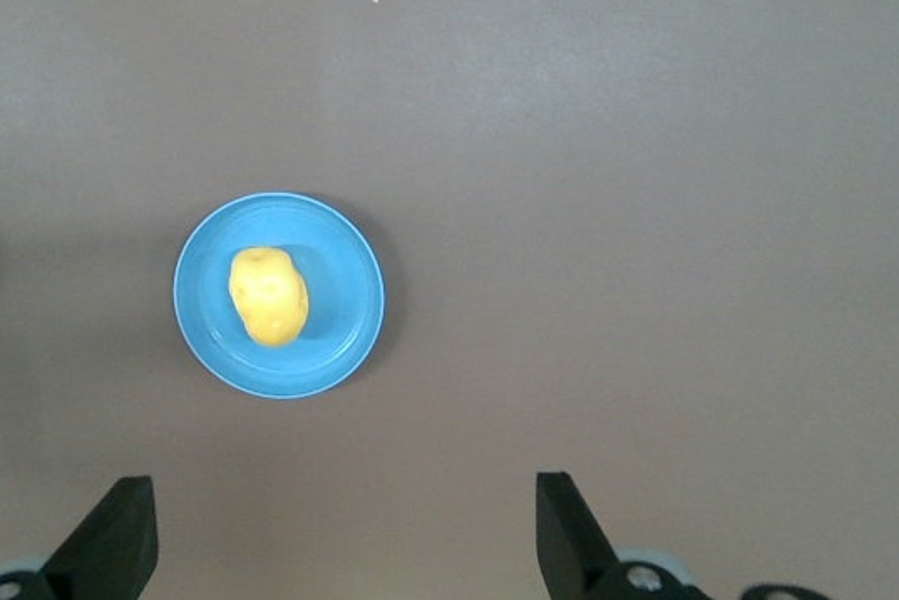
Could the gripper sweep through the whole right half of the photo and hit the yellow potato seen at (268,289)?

no

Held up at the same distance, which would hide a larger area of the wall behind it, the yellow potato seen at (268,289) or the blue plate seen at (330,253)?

the blue plate

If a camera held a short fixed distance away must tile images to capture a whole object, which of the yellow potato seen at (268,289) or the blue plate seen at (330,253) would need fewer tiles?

the yellow potato

